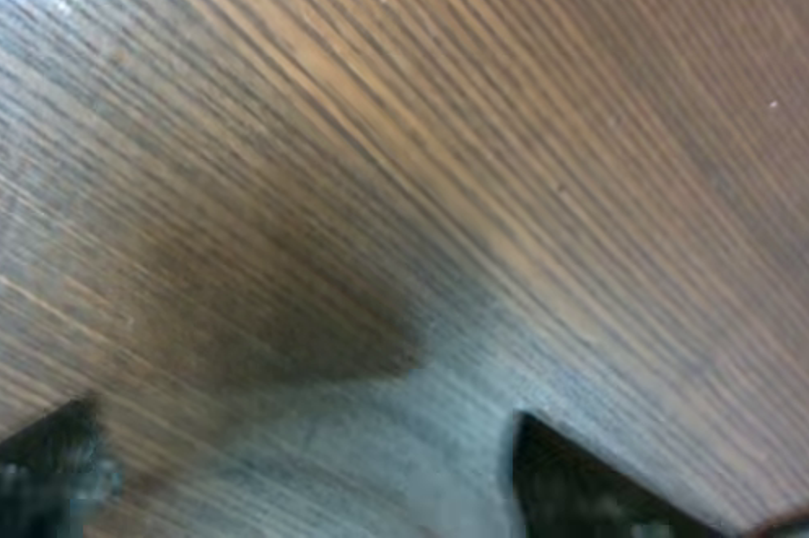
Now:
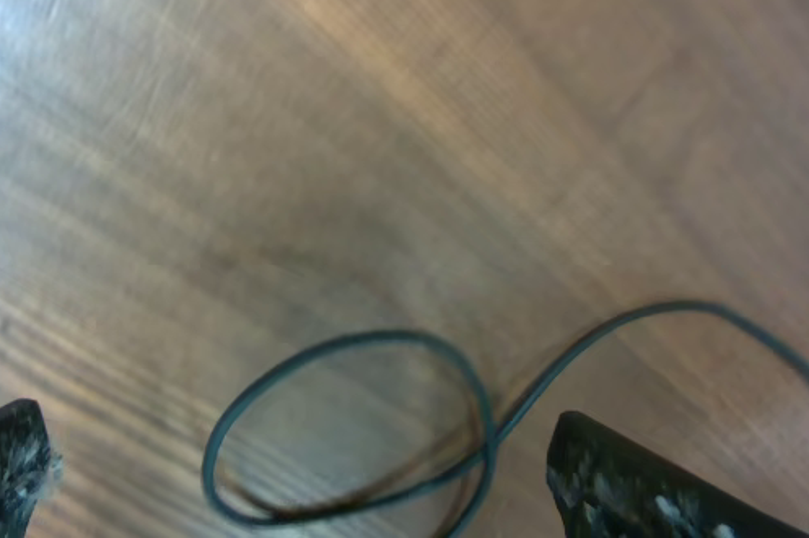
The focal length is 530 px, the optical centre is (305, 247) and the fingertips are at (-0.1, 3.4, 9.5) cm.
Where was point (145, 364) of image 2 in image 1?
out of view
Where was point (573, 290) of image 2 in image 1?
[706, 497]
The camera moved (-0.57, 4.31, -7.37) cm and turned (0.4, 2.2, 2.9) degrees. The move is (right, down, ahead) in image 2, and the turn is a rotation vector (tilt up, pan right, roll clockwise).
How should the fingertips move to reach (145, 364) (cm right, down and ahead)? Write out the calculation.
In image 1: out of view, so can't triangulate
Depth ~ 17.4 cm
Right of the camera = (x - centre x) * depth / focal length = (145 - 305) * 17.4 / 530 = -5.3 cm
Down from the camera = (y - centre y) * depth / focal length = (364 - 247) * 17.4 / 530 = 3.8 cm
From the fingertips = (right, down, depth) - fingertips = (-5.3, 3.8, 17.4) - (-0.1, 3.4, 9.5) = (-5.2, 0.4, 7.9) cm
If I closed now, would that point be between the fingertips? no
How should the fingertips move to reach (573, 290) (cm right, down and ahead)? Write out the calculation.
In image 1: (706, 497)
Lens distortion: small
Without the rotation = (706, 497) rotated by (-0.4, -2.2, -2.9) degrees = (688, 475)
Disparity in y = 475 - 290 = 185 px
Pixels from centre = 475 - 247 = 228 px
Depth = (focal length * move down - pixels from centre * move ahead) / disparity = (530 * 4.31 - 228 * (-7.37)) / 185 = (2284.3 - (-1680.36)) / 185 = 3964.66 / 185 = 21.4 cm
Right of the camera = (x - centre x) * depth / focal length = (573 - 305) * 21.4 / 530 = 10.8 cm
Down from the camera = (y - centre y) * depth / focal length = (290 - 247) * 21.4 / 530 = 1.7 cm
From the fingertips = (right, down, depth) - fingertips = (10.8, 1.7, 21.4) - (-0.1, 3.4, 9.5) = (10.9, -1.7, 11.9) cm
If I closed now, would that point be between the fingertips? no
